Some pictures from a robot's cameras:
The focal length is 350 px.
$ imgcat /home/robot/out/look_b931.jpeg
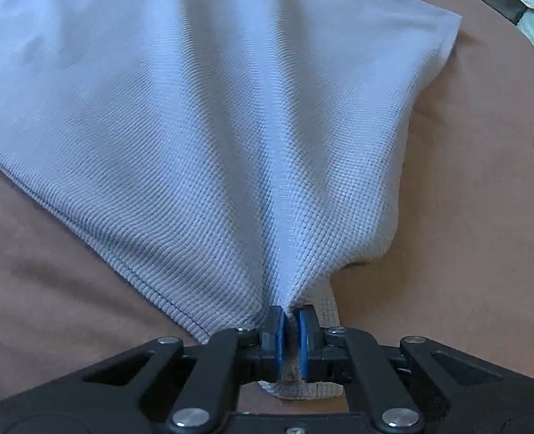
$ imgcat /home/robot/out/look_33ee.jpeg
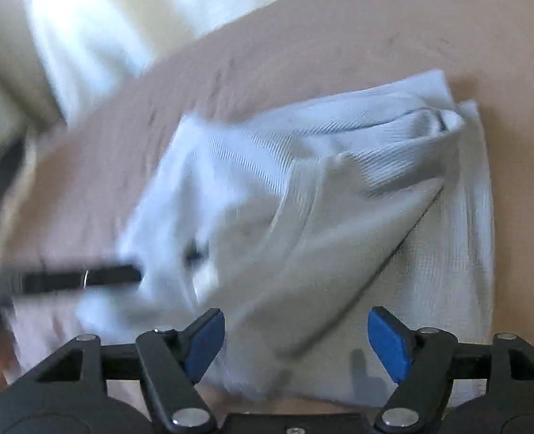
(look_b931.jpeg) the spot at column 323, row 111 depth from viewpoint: 17 centimeters
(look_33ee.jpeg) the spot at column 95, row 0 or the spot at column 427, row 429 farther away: the spot at column 95, row 0
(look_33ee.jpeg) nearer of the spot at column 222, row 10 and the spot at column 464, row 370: the spot at column 464, row 370
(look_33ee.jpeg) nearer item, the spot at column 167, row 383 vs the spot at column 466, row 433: the spot at column 466, row 433
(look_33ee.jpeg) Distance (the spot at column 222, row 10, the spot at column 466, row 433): 115 centimeters
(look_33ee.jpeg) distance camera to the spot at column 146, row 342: 9 centimeters
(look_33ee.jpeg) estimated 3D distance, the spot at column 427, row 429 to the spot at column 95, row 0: 123 centimeters
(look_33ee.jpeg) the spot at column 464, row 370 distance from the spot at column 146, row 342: 9 centimeters
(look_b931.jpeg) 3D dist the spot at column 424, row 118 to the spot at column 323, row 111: 10 centimeters
